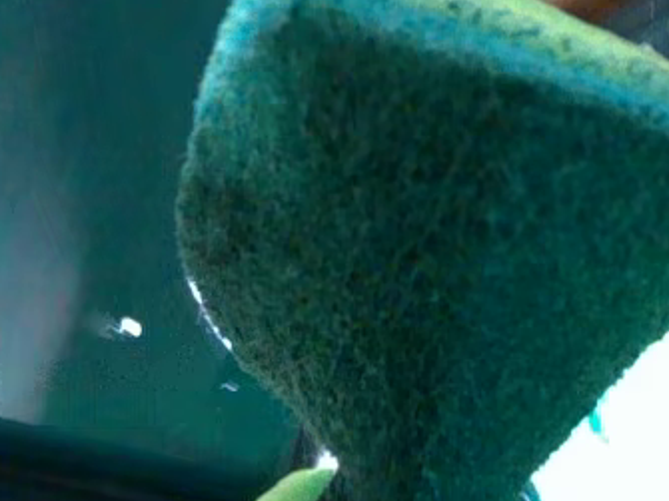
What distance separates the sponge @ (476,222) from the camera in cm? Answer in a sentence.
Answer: The sponge @ (476,222) lies at roughly 5.7 cm from the camera.
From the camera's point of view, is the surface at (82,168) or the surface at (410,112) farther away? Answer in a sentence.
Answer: Comparing the surface at (82,168) and the surface at (410,112), the more distant object is the surface at (82,168).
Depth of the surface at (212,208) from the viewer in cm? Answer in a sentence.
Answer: The distance from the camera to the surface at (212,208) is 7.0 cm.
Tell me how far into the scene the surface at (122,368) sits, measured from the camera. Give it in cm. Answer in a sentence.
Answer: The estimated depth of the surface at (122,368) from the camera is 25.1 cm.
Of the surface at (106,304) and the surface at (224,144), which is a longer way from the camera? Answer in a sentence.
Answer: Ranking the surface at (106,304) and the surface at (224,144) by depth, the farther comes out as the surface at (106,304).
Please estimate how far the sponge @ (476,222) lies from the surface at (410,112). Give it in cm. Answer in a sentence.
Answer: The vector from the sponge @ (476,222) to the surface at (410,112) has a length of 1.1 cm.
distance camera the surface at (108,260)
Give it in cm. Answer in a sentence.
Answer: The z-distance from the camera to the surface at (108,260) is 23.9 cm.
